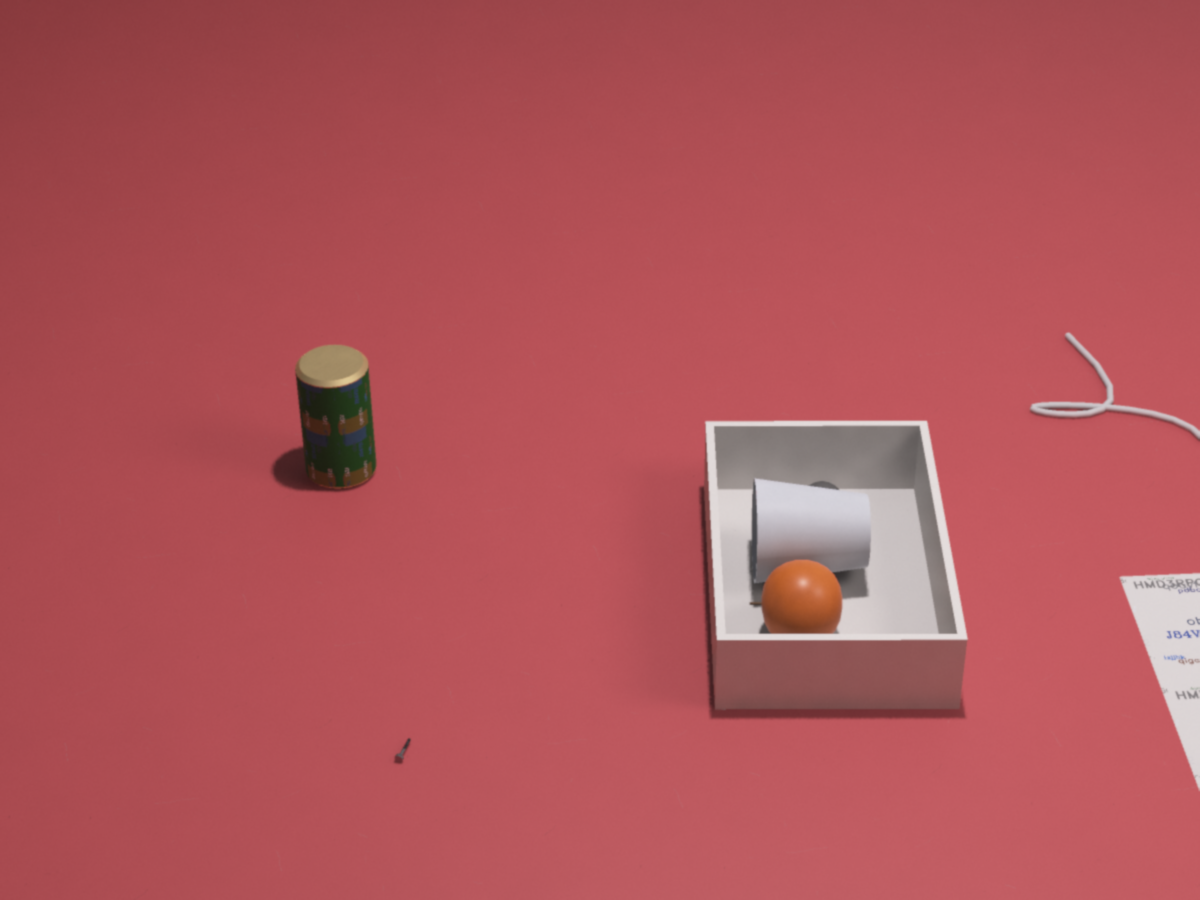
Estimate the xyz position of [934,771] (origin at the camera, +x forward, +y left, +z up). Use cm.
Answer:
(180.8, -26.5, -25.5)

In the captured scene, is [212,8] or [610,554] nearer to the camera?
[610,554]

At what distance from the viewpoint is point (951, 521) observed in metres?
2.065

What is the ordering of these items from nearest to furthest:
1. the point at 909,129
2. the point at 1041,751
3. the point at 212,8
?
the point at 1041,751, the point at 909,129, the point at 212,8

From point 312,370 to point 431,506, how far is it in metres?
0.166

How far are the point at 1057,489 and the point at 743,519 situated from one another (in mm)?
295

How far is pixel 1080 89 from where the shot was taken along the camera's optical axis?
8.983 feet

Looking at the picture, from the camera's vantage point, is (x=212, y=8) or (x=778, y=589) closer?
(x=778, y=589)

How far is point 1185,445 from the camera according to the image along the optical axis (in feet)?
7.073

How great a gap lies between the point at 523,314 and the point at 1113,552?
665 millimetres

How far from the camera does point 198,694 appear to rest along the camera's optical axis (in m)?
1.887

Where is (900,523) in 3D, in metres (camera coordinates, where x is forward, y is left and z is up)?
(2.059, -0.271, -0.066)

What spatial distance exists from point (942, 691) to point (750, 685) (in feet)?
0.513

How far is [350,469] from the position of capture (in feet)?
6.878

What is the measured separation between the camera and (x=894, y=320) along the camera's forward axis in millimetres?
2334

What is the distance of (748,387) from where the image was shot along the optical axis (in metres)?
2.239

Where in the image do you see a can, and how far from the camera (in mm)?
(336, 416), 2058 mm

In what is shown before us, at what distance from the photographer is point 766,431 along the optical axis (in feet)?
6.767
